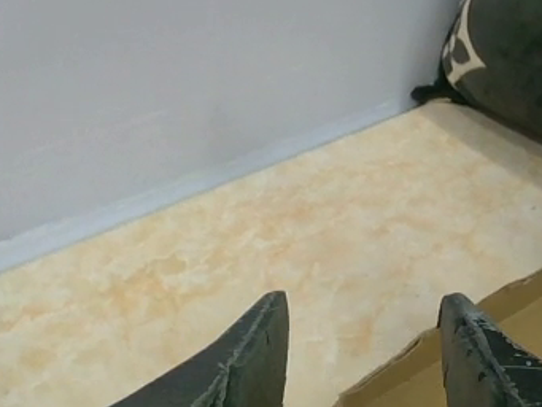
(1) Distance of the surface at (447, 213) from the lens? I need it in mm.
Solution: 631
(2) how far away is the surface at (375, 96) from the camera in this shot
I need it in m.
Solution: 0.783
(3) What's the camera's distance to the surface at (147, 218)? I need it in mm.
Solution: 663
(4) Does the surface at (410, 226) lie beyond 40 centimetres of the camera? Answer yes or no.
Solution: yes
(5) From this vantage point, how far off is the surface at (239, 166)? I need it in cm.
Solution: 71.6
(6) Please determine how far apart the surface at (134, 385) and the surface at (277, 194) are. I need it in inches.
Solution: 10.0
